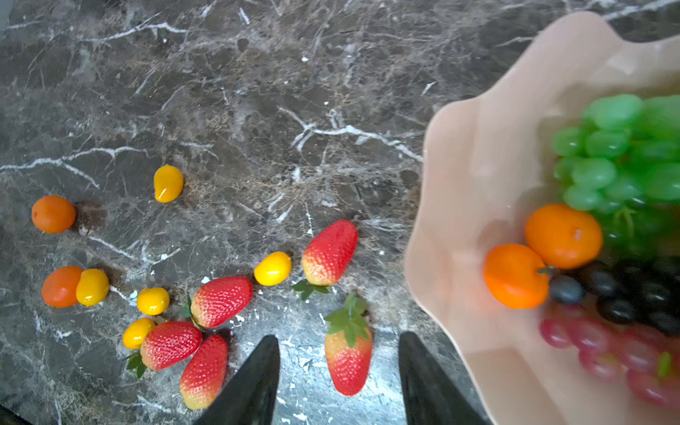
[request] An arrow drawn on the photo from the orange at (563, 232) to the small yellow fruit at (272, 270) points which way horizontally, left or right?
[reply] left
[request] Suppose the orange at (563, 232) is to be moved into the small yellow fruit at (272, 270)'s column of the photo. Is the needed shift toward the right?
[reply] no
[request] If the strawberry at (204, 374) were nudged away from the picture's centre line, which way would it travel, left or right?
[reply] left
